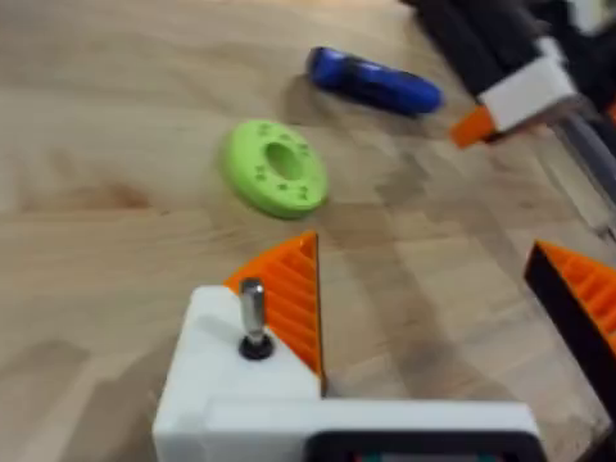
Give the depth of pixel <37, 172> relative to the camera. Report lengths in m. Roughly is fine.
Approximately 0.28 m.
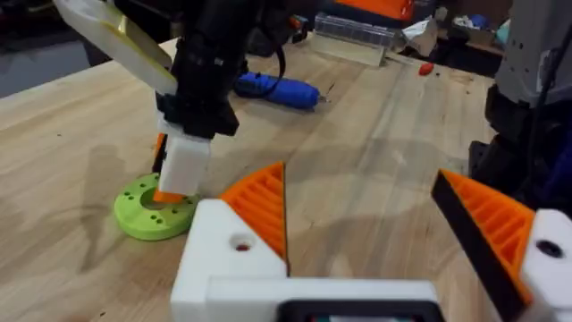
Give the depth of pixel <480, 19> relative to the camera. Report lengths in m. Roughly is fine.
Approximately 1.71 m.
